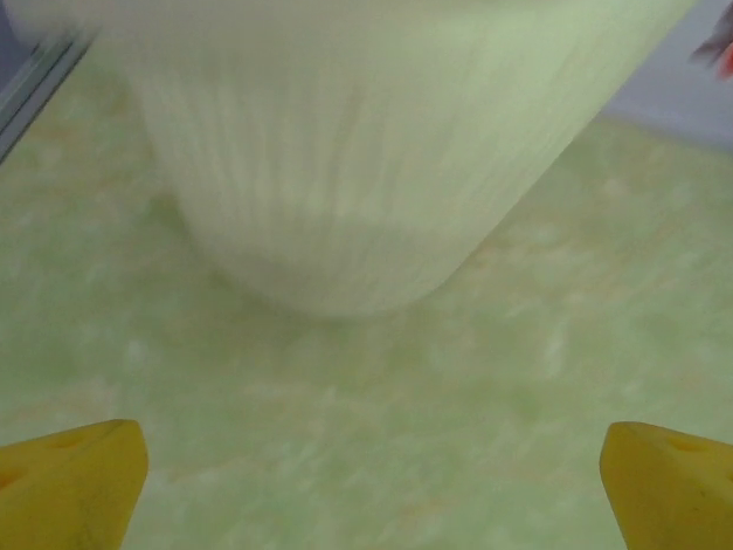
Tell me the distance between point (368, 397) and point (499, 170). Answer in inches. About 6.4 in, straight-line.
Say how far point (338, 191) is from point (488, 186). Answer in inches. About 2.3 in apart.
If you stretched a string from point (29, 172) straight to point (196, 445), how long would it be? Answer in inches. It comes to 8.6 in.
